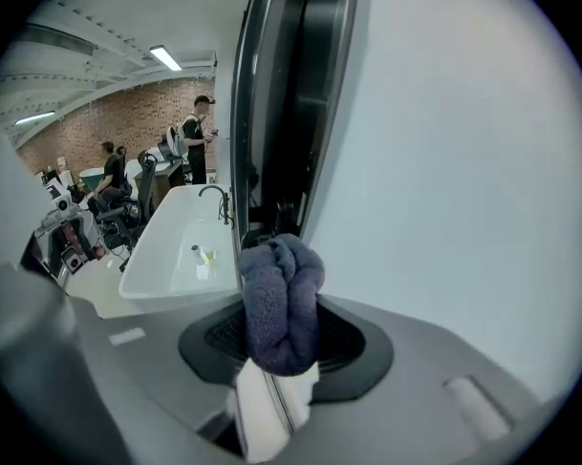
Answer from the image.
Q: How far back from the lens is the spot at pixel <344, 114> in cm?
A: 7.5 centimeters
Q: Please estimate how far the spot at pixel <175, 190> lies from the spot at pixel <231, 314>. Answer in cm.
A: 200.3 centimeters
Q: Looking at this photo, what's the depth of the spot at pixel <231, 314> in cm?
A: 6.7 centimeters
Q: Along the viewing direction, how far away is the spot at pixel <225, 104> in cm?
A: 176.6 centimeters
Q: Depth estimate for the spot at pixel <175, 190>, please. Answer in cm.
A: 142.2 centimeters
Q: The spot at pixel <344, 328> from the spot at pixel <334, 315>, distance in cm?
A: 0.9 centimeters
